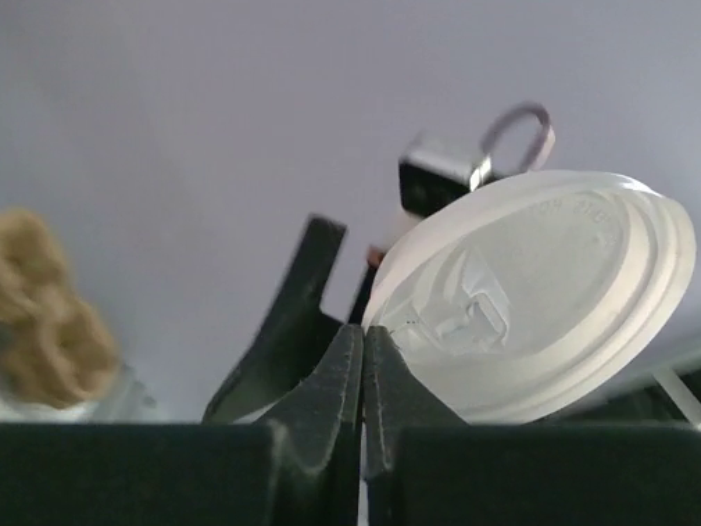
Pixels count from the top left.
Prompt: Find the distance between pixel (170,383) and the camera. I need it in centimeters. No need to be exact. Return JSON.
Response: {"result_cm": 89}

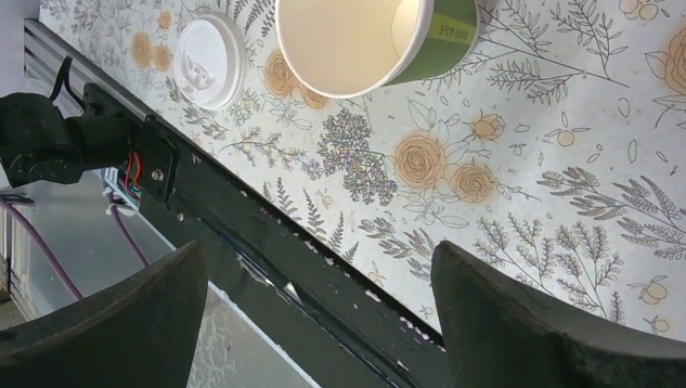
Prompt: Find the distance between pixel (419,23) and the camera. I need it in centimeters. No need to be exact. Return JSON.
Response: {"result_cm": 21}

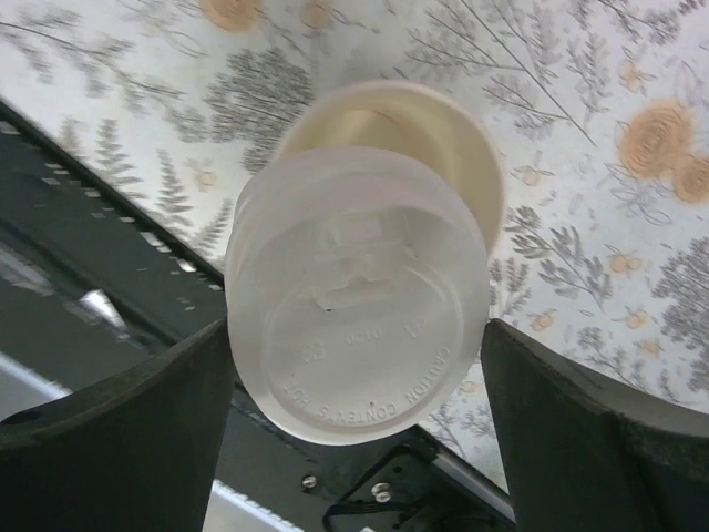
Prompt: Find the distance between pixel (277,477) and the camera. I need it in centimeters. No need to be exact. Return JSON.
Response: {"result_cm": 34}

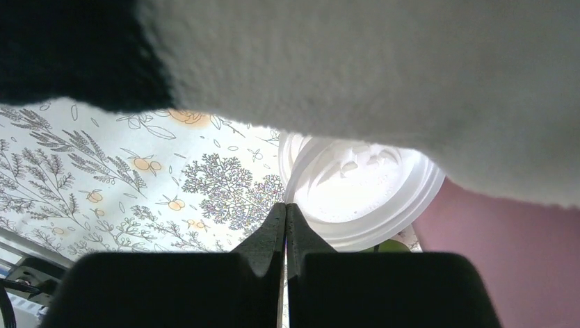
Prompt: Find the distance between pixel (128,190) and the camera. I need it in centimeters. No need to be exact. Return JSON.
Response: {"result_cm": 25}

